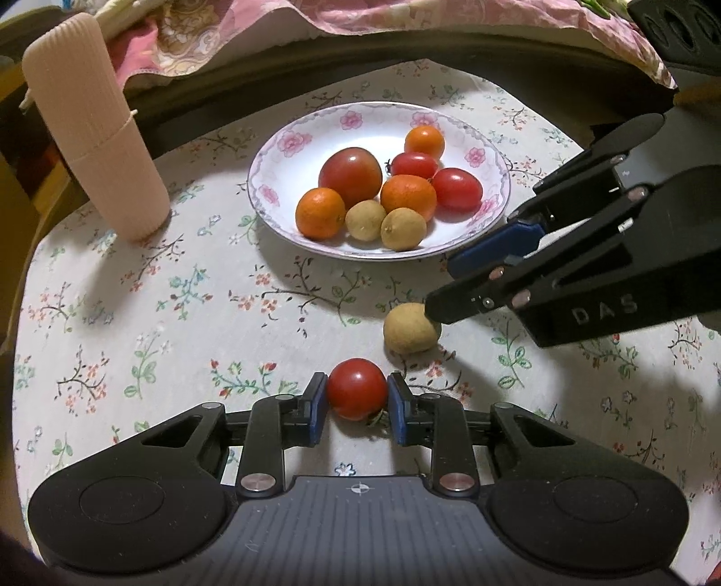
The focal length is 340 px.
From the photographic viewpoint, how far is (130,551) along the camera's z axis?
0.109 feet

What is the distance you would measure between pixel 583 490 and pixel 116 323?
0.254 meters

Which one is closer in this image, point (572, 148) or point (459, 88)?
point (572, 148)

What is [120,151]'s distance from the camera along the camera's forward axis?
0.167 m

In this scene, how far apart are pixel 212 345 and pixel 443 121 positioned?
0.243 m

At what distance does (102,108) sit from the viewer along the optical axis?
137 mm

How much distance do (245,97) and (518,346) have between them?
0.304 metres

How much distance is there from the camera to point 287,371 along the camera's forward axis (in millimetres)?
173

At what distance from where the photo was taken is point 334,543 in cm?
4.2

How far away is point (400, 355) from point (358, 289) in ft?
0.157

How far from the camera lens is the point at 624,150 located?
0.335 ft

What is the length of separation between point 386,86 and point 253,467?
36.1 cm

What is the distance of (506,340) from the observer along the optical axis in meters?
0.178

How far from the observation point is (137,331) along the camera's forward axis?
18.5 centimetres

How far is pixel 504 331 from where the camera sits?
0.181m

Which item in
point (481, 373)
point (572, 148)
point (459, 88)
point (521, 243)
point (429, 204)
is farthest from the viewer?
point (459, 88)

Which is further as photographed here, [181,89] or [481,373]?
[181,89]

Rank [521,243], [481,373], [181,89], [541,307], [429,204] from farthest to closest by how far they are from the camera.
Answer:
[181,89] > [429,204] > [481,373] > [521,243] > [541,307]

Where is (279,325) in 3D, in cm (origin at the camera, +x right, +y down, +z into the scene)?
(-4.5, 1.2, 18.8)

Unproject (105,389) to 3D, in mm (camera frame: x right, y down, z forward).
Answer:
(-159, 53, 163)

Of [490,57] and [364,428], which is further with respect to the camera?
[490,57]

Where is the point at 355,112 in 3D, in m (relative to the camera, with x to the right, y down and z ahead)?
(-0.003, -0.165, 0.259)

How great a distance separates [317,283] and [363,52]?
0.260 meters
